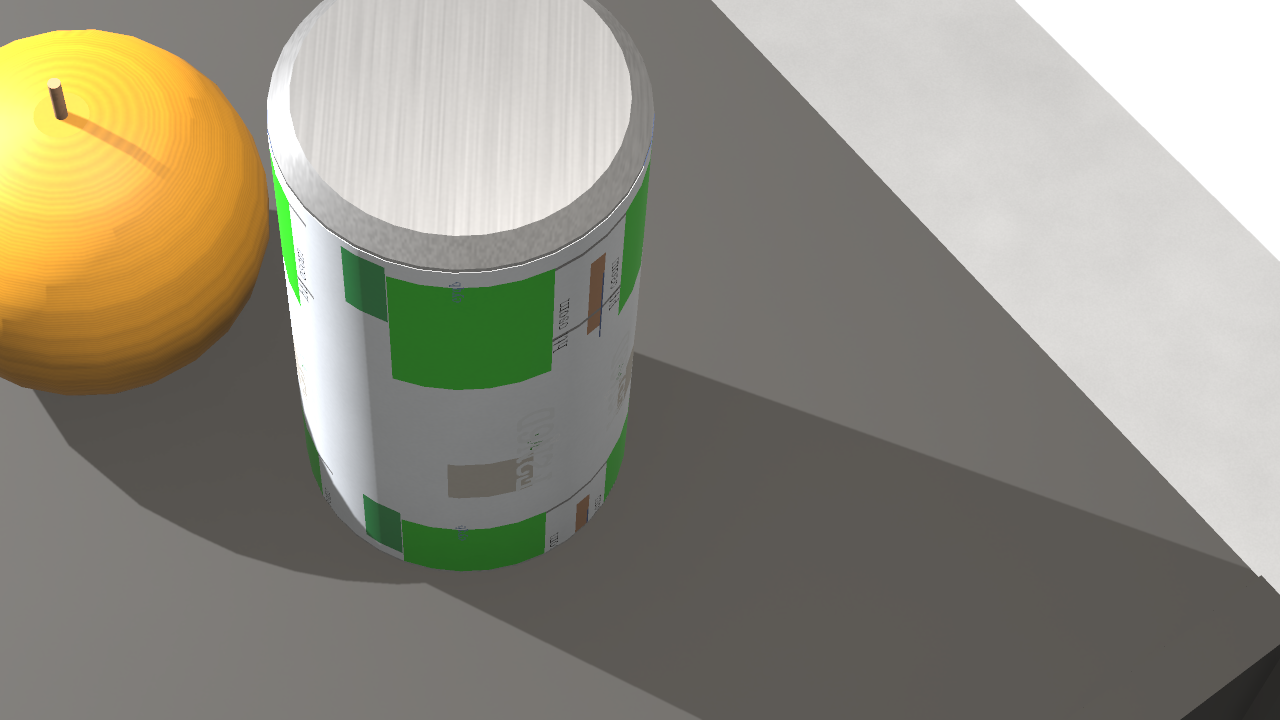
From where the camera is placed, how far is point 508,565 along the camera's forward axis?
53.9 centimetres

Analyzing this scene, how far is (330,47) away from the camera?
0.458 meters

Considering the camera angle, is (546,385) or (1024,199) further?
(1024,199)

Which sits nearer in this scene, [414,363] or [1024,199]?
[414,363]

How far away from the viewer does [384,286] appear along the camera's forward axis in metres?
0.449

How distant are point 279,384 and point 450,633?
0.223 feet

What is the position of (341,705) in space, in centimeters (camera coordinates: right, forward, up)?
(-5.9, 52.8, -6.8)

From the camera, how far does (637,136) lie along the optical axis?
1.488ft

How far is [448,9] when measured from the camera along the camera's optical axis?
1.519 ft

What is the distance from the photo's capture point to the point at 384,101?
452 mm

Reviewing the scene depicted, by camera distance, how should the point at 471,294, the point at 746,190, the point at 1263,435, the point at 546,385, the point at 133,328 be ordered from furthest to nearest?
the point at 1263,435, the point at 746,190, the point at 133,328, the point at 546,385, the point at 471,294

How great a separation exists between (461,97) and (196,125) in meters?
0.089

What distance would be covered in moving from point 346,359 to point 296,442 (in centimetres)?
8.2

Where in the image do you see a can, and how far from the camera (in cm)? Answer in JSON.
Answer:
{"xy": [462, 265], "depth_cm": 44.1}

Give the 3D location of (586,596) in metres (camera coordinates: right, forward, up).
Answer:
(-0.011, 0.542, -0.048)

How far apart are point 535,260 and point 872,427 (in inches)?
5.58

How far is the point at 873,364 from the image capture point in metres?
0.573

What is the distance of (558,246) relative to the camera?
444mm
